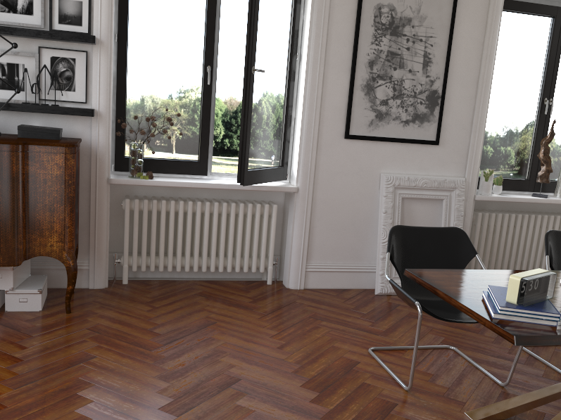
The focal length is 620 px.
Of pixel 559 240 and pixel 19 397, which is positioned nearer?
pixel 19 397

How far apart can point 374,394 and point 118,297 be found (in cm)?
227

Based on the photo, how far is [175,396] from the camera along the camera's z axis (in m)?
3.31

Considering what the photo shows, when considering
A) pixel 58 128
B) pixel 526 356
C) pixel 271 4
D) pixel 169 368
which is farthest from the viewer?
pixel 271 4

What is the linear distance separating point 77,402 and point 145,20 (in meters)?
3.14

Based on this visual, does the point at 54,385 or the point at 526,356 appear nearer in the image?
the point at 54,385

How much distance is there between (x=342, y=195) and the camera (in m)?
5.44

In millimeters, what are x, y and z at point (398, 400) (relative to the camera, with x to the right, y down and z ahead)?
(662, 1073, 3466)

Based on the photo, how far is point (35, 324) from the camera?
416 centimetres

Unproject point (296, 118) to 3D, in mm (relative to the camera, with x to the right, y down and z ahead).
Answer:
(138, -779, 5364)

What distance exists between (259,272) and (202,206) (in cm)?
88

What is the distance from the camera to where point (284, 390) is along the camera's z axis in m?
3.47

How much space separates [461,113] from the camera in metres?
5.58

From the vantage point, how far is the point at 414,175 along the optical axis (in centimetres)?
555

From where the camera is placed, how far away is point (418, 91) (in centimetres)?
543

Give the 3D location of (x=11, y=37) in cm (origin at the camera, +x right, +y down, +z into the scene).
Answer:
(-195, -125, 459)

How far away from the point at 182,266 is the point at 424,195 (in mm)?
2231

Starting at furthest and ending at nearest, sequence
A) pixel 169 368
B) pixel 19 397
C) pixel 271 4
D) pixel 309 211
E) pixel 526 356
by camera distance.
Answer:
pixel 309 211
pixel 271 4
pixel 526 356
pixel 169 368
pixel 19 397

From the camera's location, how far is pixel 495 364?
4102 mm

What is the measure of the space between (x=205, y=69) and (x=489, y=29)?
2.48 metres

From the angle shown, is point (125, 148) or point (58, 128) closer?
point (58, 128)

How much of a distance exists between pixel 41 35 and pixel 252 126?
1.65 metres

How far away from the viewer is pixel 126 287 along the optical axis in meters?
5.14
